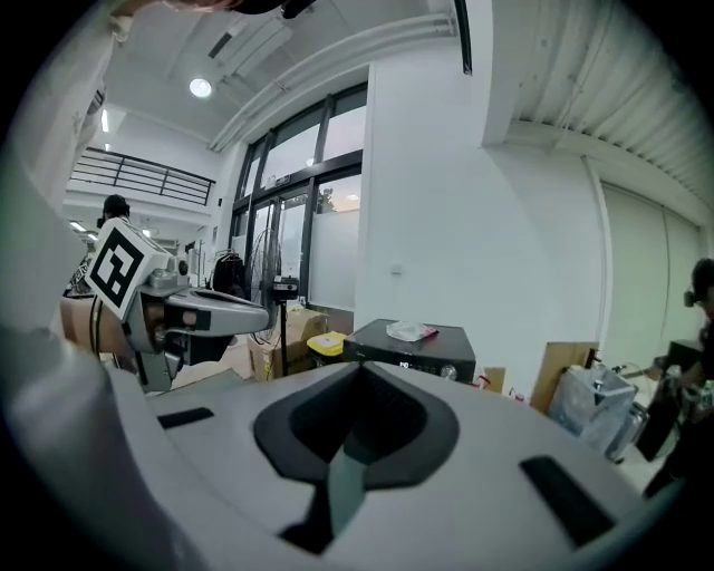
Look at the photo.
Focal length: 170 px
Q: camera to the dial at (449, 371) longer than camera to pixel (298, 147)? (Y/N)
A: N
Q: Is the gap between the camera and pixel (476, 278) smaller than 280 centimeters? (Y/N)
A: Y
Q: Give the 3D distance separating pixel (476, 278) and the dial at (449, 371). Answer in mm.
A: about 894 millimeters
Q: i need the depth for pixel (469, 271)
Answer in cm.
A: about 117.4 centimeters
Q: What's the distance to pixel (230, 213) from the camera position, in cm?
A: about 338.9 centimeters
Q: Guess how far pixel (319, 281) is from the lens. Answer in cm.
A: about 221.4 centimeters
